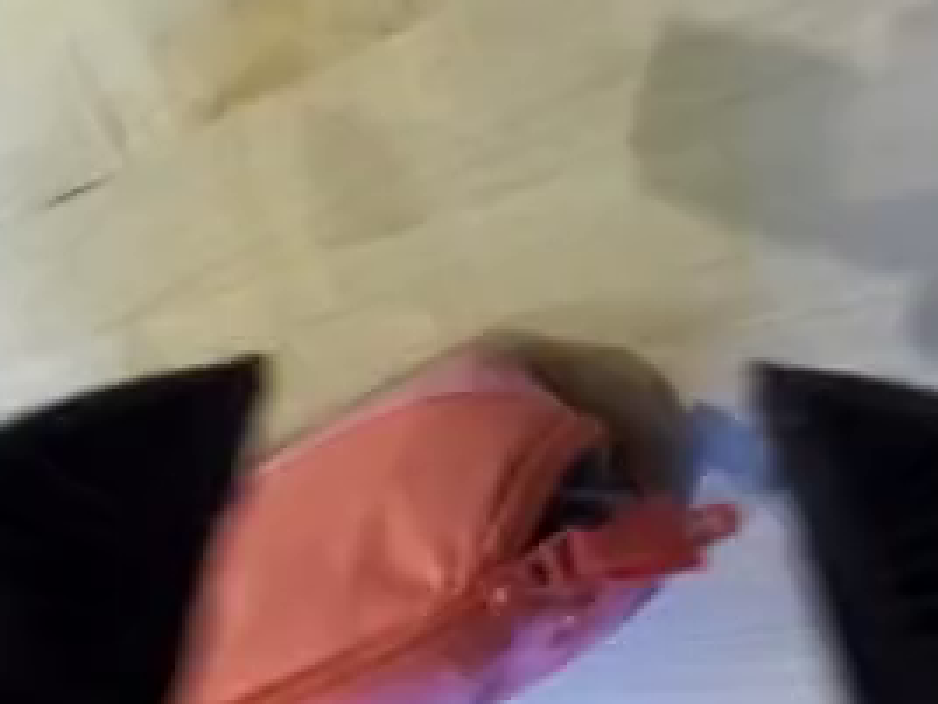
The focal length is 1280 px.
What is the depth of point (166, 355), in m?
0.399
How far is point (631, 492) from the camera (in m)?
0.307
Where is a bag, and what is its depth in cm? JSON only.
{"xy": [449, 541], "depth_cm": 25.9}
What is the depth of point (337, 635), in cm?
26.3
